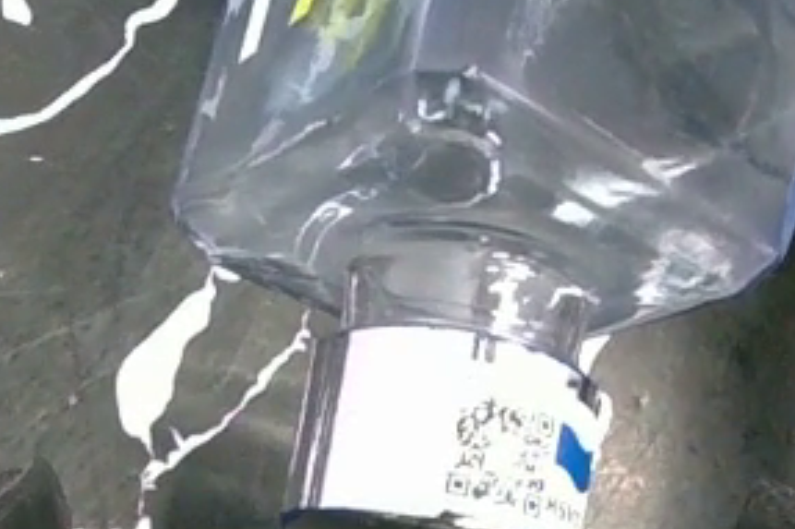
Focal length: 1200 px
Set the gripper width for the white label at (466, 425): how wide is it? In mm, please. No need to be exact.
19
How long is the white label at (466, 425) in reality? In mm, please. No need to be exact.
29
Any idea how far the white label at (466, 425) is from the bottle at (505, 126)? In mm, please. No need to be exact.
31
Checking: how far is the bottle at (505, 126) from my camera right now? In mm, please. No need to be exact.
122
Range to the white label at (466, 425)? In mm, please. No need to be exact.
123
